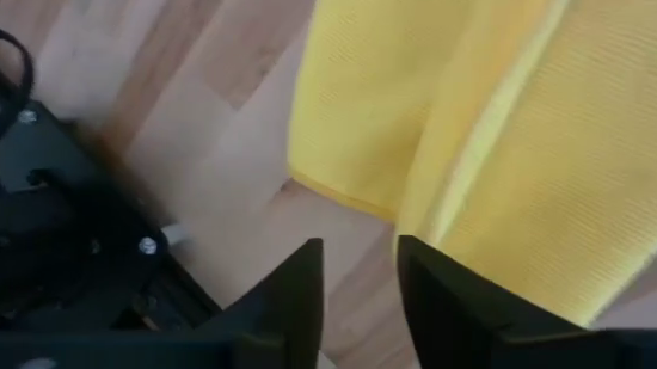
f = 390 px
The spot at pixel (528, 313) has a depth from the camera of 6 cm.
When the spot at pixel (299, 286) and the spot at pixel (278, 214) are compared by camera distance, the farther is the spot at pixel (278, 214).
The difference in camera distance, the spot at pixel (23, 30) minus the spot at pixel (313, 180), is 6 cm.
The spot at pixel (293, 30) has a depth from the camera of 19 cm.
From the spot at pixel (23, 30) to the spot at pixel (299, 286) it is 28 cm.
